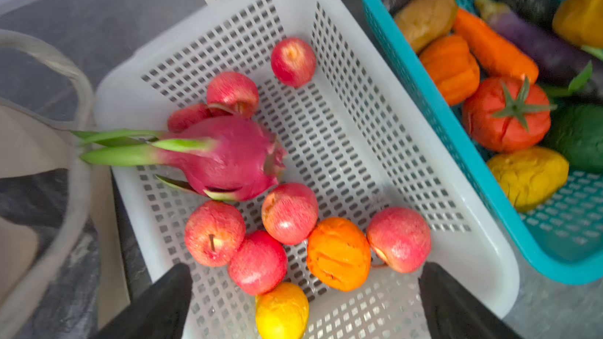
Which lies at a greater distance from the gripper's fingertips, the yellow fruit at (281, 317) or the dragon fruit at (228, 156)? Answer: yellow fruit
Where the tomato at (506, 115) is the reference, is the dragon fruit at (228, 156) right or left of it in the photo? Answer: left
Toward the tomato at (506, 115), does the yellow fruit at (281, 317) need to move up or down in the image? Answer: up
